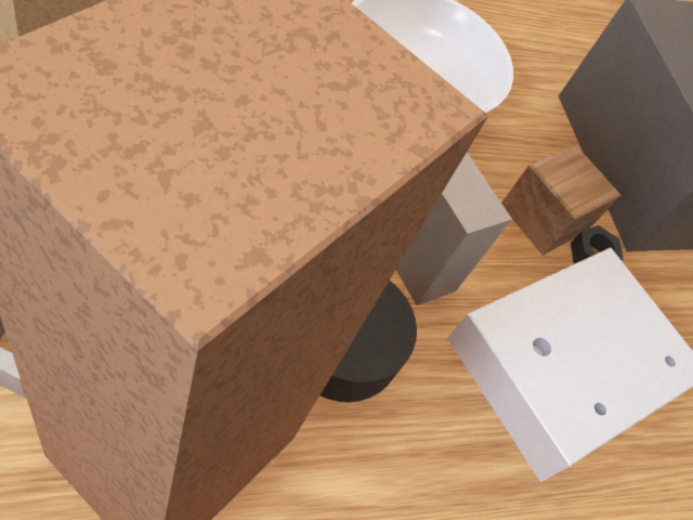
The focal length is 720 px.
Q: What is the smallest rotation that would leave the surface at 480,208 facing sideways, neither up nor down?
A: 90°
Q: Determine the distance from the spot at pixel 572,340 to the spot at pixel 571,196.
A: 6 centimeters
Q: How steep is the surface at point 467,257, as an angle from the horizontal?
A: 90°
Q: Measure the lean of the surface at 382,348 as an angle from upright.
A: 90°
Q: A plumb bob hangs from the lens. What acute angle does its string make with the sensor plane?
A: 55°
